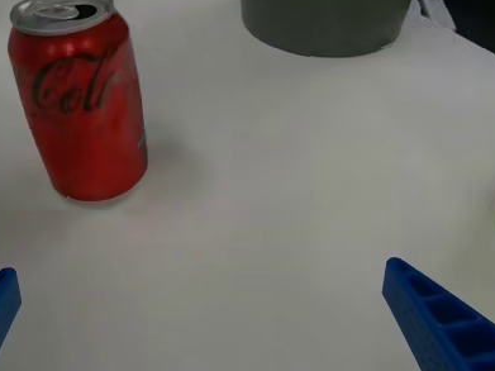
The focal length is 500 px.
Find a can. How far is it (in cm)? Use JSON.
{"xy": [75, 69], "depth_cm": 25.7}
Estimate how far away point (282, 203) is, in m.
0.319
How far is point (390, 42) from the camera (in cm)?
47.0
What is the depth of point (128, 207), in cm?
31.8
